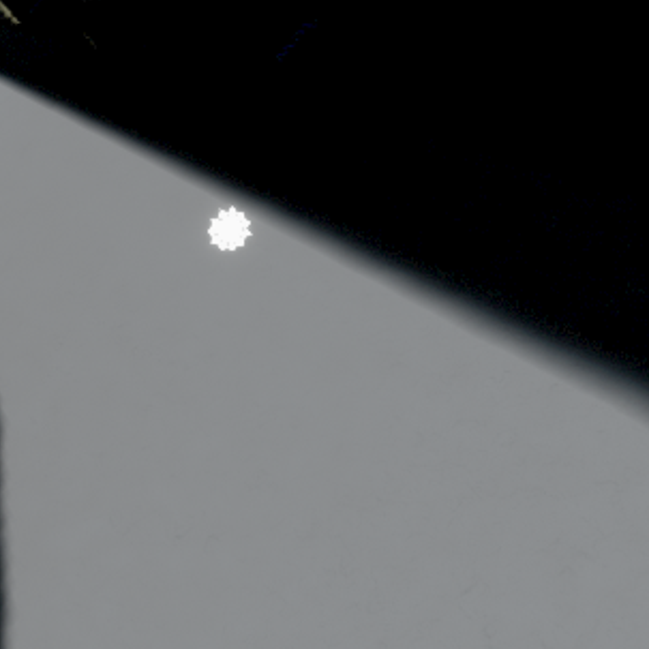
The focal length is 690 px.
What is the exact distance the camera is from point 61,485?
2801 mm

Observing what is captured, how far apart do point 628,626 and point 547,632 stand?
0.18m

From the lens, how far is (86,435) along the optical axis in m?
2.93

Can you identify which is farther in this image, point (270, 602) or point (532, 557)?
point (270, 602)

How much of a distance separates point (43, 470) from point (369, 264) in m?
1.67

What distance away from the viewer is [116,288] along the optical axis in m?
3.53

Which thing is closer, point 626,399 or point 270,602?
point 626,399

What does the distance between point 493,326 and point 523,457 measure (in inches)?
18.6

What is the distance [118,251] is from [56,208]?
106 centimetres

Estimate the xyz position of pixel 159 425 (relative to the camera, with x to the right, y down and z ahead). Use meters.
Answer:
(-0.65, 0.41, 2.69)

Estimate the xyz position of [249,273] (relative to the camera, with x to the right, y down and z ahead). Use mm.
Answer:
(-315, -194, 2967)

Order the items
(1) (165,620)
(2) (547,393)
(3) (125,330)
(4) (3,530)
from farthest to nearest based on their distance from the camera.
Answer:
1. (3) (125,330)
2. (4) (3,530)
3. (1) (165,620)
4. (2) (547,393)

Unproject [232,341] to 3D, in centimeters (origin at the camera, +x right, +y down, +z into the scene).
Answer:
(-37, 8, 275)

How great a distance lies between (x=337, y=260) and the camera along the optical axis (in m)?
2.70

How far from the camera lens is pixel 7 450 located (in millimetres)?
3201

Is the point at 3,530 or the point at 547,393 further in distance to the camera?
the point at 3,530

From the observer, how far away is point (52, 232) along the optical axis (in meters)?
4.38

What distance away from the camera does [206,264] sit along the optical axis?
3190mm

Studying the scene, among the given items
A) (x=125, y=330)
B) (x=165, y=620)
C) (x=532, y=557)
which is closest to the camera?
(x=532, y=557)

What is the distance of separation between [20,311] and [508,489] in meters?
3.21

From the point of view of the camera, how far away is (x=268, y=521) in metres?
2.10

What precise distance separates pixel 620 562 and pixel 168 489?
5.17ft

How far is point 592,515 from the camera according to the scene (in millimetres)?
1578
